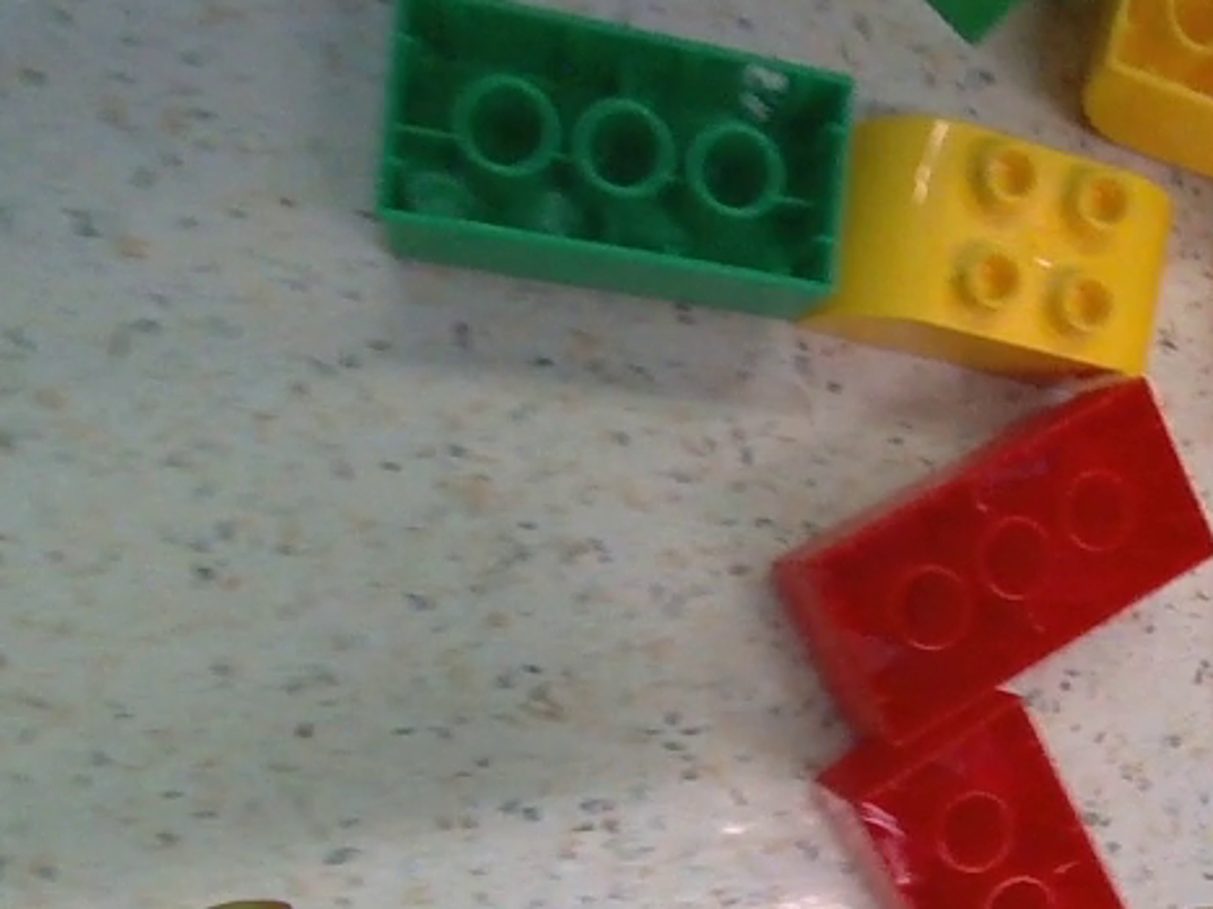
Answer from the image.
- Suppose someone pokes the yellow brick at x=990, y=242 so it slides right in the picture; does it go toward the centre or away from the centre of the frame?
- away from the centre
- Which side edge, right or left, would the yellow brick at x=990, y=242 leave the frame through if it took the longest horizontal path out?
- left
